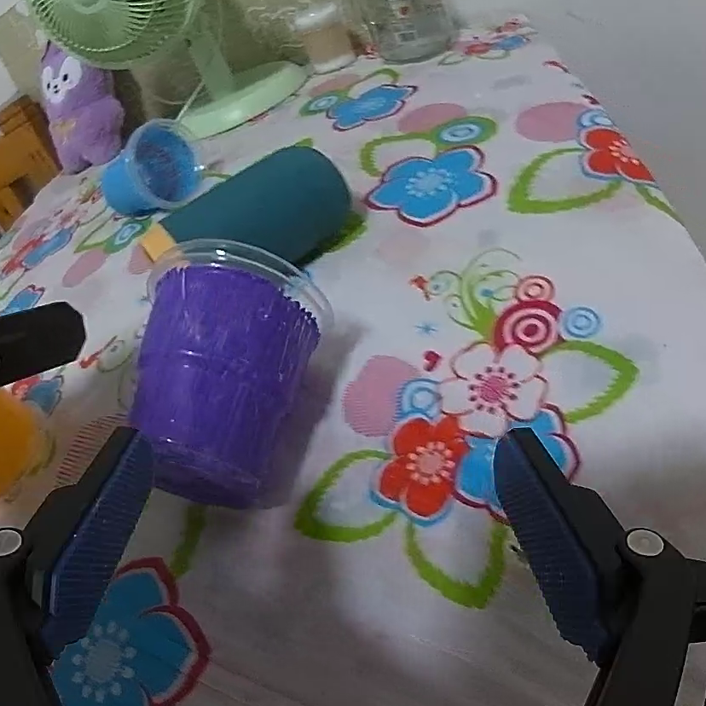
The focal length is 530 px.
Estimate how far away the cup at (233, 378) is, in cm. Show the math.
True size ≈ 5.6 cm
Edges: (142, 341), (292, 402)
Size in pixels = sqrt((292 - 142)^2 + (402 - 341)^2) = 162 px
Distance = focal length * true size / size in pixels = 530 * 5.6 / 162 = 18.3 cm
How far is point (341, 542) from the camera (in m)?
0.161
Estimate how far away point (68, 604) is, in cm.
6.6
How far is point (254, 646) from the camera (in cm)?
14.1
